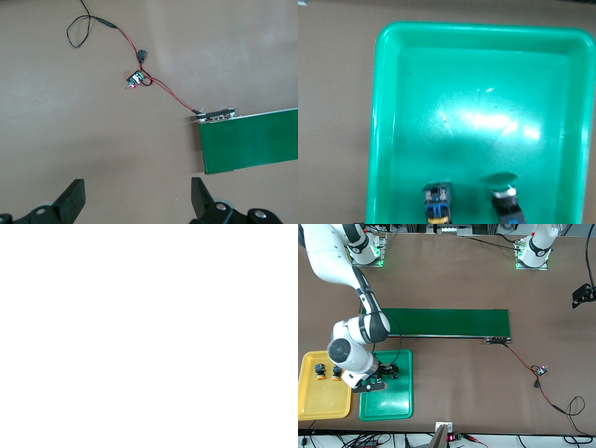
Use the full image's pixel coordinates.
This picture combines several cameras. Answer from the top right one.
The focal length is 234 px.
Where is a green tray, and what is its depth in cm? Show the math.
Position in the image: (480, 79)
Edge pixels: (369, 153), (586, 165)
Size in pixels = sqrt((586 - 369)^2 + (165 - 153)^2) = 217 px
Real size: about 24.7 cm
Depth = focal length * real size / size in pixels = 234 * 24.7 / 217 = 26.6 cm
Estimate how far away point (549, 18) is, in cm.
27.3
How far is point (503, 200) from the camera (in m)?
0.253
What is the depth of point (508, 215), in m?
0.253
